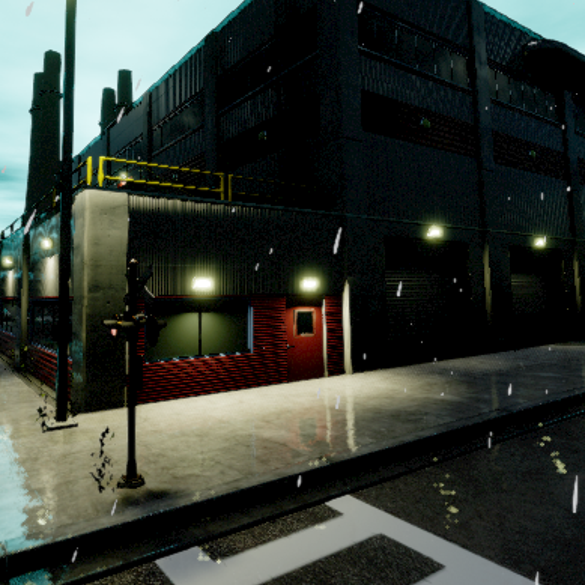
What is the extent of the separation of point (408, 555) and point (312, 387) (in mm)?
7683

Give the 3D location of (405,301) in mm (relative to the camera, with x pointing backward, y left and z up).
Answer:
(-17833, -3898, -187)

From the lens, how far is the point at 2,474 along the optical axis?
22.2 ft

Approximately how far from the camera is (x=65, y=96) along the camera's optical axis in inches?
357

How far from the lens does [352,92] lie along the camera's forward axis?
15.5 meters

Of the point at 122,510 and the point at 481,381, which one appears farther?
the point at 481,381

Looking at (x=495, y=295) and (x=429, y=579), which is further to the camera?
(x=495, y=295)

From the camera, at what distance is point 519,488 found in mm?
7479

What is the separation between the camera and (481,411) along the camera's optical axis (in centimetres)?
1078

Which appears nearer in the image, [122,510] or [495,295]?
[122,510]

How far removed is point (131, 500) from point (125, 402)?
5018 mm

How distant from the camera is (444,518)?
6476 mm

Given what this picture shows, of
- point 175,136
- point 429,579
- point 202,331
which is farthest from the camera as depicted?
point 175,136

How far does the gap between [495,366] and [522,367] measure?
2.52 feet

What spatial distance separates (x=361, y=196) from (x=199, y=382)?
7.91 meters

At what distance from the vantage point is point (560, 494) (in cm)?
731

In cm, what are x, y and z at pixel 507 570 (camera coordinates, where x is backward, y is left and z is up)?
(-537, -208, -271)

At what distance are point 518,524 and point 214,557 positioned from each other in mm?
3633

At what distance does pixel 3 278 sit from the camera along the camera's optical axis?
21.5m

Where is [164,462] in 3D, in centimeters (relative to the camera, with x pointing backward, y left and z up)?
(-739, 197, -251)

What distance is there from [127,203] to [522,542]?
9.29 metres

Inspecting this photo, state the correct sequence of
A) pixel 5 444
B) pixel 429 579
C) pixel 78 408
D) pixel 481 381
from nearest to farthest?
pixel 429 579 < pixel 5 444 < pixel 78 408 < pixel 481 381

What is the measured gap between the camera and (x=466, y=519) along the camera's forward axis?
646 cm
